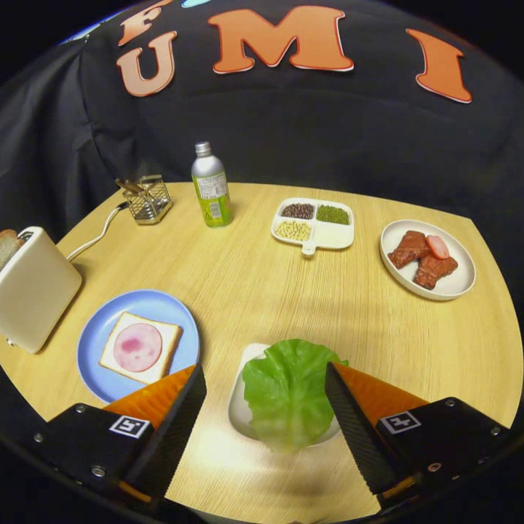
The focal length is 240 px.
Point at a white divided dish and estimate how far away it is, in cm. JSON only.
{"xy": [335, 234], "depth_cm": 42.3}
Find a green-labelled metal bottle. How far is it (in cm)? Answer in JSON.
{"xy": [211, 185], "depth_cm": 40.4}
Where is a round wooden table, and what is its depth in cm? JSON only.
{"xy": [258, 291], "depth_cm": 36.8}
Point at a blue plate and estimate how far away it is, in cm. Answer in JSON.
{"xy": [99, 343], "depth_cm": 29.0}
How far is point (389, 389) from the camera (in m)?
0.098
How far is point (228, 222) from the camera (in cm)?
48.8
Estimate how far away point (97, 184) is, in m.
0.842
